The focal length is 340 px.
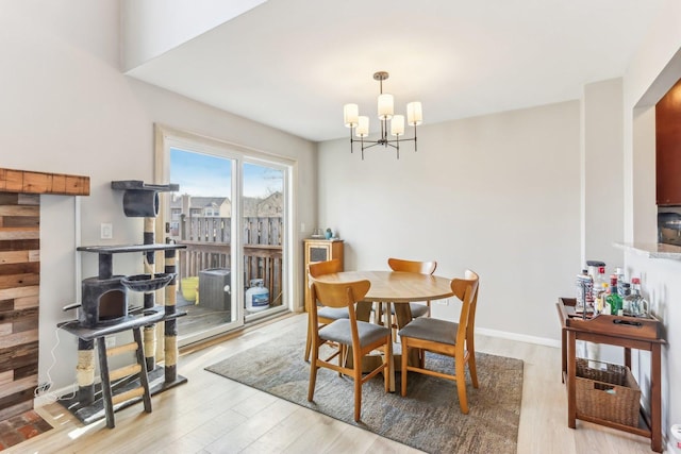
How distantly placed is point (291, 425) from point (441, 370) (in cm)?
137

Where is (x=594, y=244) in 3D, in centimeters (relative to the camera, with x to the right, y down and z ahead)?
(217, 15, 287)

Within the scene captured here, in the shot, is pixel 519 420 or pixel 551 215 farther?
pixel 551 215

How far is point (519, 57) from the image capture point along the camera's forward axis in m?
2.48

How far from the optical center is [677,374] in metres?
1.76

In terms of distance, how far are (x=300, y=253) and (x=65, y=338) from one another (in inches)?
110

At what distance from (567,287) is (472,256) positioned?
3.10 ft

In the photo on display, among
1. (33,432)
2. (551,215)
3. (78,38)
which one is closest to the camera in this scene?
(33,432)

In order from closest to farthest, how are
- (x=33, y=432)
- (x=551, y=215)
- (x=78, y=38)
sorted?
(x=33, y=432), (x=78, y=38), (x=551, y=215)

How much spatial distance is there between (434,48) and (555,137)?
190cm

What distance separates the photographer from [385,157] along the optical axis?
4.46 m

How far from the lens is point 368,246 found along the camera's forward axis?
15.2 feet

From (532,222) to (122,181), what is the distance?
3881 millimetres

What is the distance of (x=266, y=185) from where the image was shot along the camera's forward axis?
14.5ft

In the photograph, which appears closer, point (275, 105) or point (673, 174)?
point (673, 174)

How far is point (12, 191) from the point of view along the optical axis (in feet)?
6.96

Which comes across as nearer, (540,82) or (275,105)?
(540,82)

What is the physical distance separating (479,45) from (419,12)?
2.01 feet

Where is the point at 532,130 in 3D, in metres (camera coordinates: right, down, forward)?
(2.02, -1.02, 3.53)

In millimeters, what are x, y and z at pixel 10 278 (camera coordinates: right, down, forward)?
(-2157, 333, 2191)

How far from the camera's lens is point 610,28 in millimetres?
2100

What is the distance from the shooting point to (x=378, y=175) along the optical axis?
4523 mm

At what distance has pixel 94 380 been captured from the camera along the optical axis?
243cm
